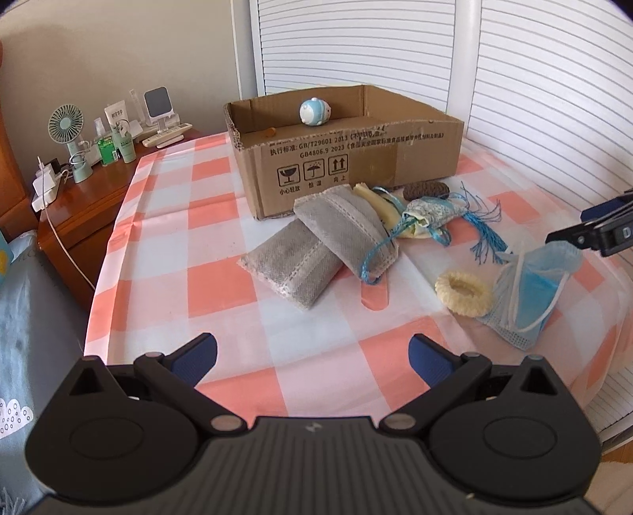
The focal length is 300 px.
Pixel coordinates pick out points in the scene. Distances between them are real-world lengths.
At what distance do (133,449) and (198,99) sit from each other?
108.8 cm

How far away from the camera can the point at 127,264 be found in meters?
0.247

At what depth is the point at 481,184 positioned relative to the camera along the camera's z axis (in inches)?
12.78

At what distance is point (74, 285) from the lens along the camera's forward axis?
19.35 inches

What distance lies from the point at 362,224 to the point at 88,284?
0.606 meters

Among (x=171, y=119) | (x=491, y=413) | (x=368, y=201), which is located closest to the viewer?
(x=491, y=413)

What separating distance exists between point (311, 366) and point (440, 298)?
0.343ft

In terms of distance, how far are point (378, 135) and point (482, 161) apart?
225 millimetres

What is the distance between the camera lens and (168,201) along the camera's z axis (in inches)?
12.74

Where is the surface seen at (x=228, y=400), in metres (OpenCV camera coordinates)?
(-0.052, 0.081, 0.161)

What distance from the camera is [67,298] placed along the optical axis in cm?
47.2

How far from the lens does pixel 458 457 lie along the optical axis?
42 mm

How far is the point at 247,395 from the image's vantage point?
0.538 feet

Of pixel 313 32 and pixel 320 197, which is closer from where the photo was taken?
pixel 320 197

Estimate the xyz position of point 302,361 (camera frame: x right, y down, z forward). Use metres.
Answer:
(-0.007, 0.060, 0.180)

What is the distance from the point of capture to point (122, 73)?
0.617 meters

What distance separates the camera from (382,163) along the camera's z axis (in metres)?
0.282

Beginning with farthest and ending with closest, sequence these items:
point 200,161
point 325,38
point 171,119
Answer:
point 171,119 > point 325,38 > point 200,161

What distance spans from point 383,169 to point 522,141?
342mm

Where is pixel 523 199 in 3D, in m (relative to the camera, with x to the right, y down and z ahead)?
(0.264, -0.084, 0.299)

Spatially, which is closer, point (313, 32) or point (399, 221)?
point (399, 221)

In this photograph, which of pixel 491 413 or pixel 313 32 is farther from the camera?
pixel 313 32

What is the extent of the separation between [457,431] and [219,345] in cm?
17.0
